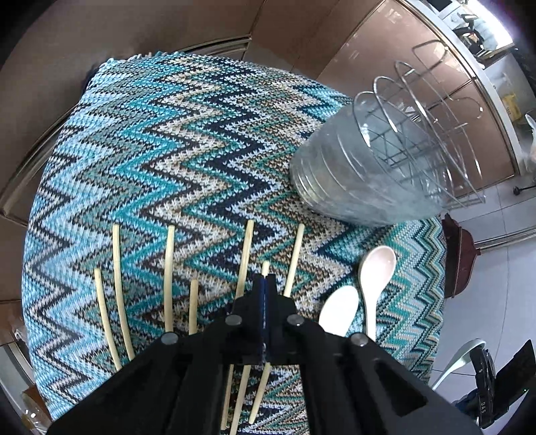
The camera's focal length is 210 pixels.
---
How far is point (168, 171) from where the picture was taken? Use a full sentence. The z-distance from the camera to point (168, 171) is 15.2 cm.
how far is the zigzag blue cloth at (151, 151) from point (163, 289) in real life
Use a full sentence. The vector from point (163, 289) to the zigzag blue cloth at (151, 151) has a length of 11.5 cm.
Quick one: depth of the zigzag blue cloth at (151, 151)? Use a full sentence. The zigzag blue cloth at (151, 151) lies at roughly 14.9 cm from the camera.
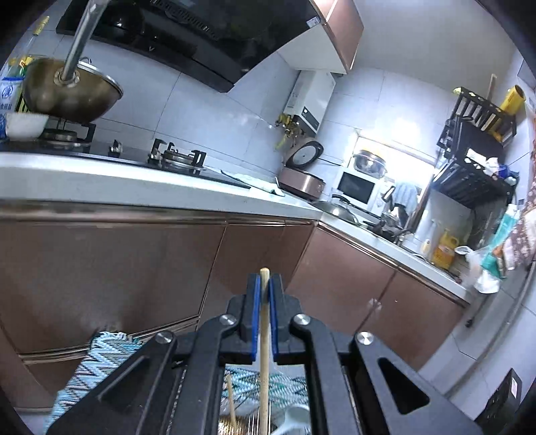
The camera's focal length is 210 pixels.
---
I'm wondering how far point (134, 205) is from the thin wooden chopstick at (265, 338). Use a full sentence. Measured point to point, the thin wooden chopstick at (265, 338) and point (134, 205) are 28.8 cm apart.
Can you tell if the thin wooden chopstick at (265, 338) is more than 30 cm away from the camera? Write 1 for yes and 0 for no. 0
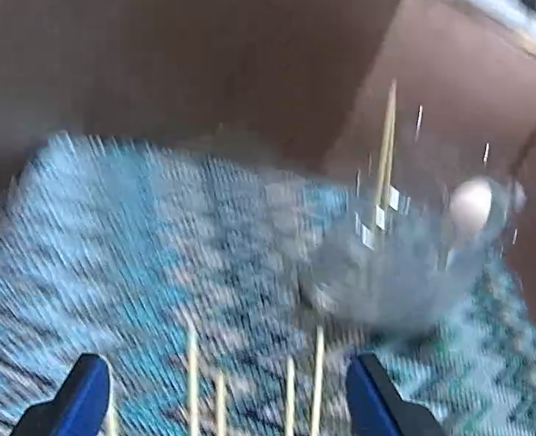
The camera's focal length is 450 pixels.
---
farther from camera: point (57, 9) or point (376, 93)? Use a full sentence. Comparing how far point (57, 9) and point (376, 93) are from the camera, the farther is point (376, 93).
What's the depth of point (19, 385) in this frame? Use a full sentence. Measured from the camera, point (19, 385) is 24.1 cm away.
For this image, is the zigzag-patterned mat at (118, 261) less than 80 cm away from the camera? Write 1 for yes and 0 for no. 1
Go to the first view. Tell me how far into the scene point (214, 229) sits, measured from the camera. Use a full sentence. Point (214, 229) appears at a camera distance of 15.5 cm.
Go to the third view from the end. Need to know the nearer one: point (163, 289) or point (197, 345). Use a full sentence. In the comparison between point (163, 289) and point (197, 345), the closer to the camera is point (197, 345).
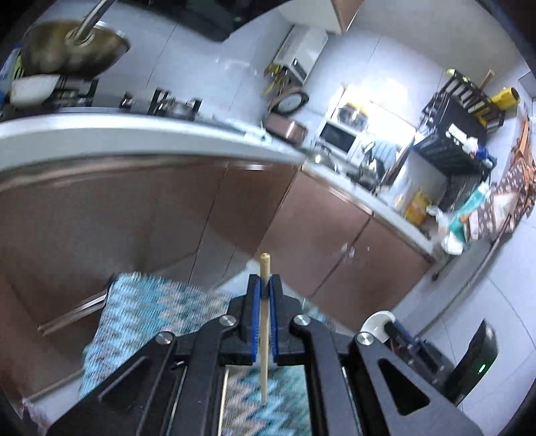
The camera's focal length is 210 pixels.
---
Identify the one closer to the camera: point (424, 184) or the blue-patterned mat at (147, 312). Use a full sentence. Weighing point (424, 184) against the blue-patterned mat at (147, 312) for camera distance, the nearer is the blue-patterned mat at (147, 312).
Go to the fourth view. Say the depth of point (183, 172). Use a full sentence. From the lens, point (183, 172) is about 40.8 cm away.
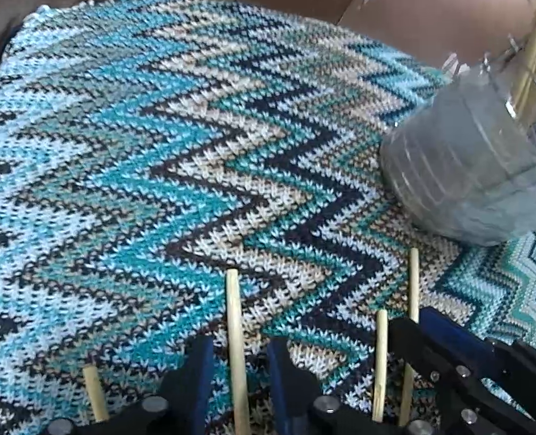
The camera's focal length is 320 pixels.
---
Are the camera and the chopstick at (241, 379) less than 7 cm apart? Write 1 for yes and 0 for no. 0
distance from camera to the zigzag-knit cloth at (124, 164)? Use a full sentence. The range from the camera to the zigzag-knit cloth at (124, 164) is 13.6 cm.
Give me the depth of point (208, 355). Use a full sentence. Point (208, 355) is at a depth of 10.0 cm.
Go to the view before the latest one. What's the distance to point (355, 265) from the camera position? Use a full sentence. Point (355, 265) sits 102.8 cm from the camera.
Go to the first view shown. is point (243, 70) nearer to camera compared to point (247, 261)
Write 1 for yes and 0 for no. 0
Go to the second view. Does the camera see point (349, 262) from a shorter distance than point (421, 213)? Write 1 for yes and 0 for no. 1
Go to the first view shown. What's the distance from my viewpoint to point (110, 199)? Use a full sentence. From where the picture was taken, point (110, 199) is about 13.1 cm away.
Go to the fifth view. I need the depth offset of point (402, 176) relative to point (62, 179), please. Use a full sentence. Compared with point (62, 179), point (402, 176) is farther from the lens by 4.6 cm.
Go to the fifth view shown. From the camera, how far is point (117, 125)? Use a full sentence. Relative to the camera, point (117, 125) sits at a depth of 14.3 cm.
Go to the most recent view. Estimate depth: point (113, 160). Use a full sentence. The z-distance from the camera to point (113, 160) is 13.5 cm.
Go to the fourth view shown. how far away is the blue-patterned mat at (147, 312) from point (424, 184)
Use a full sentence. Measured in 3D, the distance from point (424, 184) to the blue-patterned mat at (147, 312) is 173.6 cm.
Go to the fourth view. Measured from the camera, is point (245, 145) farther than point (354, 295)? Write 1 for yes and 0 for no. 0
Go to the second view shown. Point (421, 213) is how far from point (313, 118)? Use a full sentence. As the crow flies, point (313, 118) to point (421, 213) is 102.1 cm.
